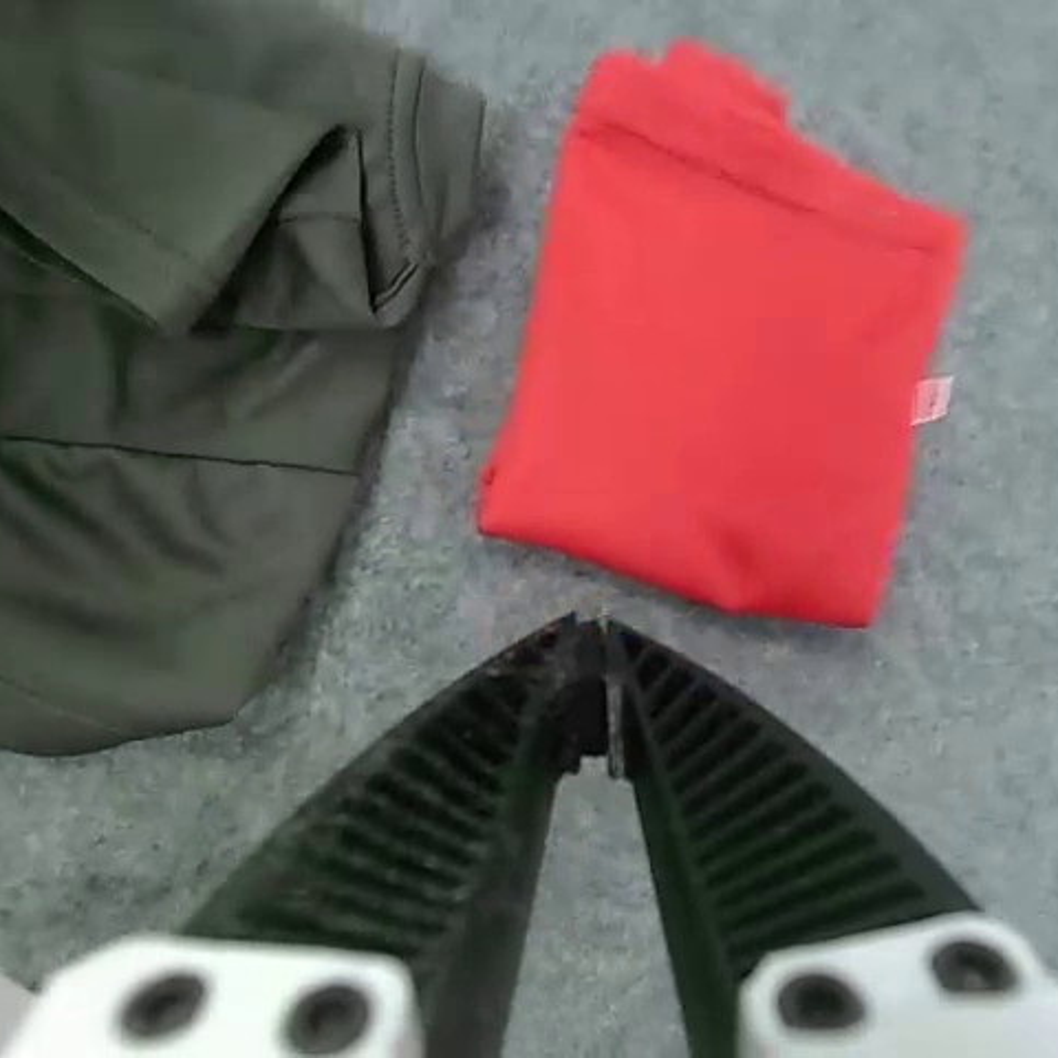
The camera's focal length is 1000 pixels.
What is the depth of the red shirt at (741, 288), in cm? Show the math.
True size ≈ 17.6 cm
Opposite edges: (668, 589), (786, 109)
Size in pixels = √((786 − 668)² + (589 − 109)²) = 494 px
Distance from the camera = focal length × true size / size in pixels = 1000 × 17.6 / 494 = 35.6 cm
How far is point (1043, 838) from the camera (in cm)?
42.3
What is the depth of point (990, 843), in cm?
40.5
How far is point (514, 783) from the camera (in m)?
0.103
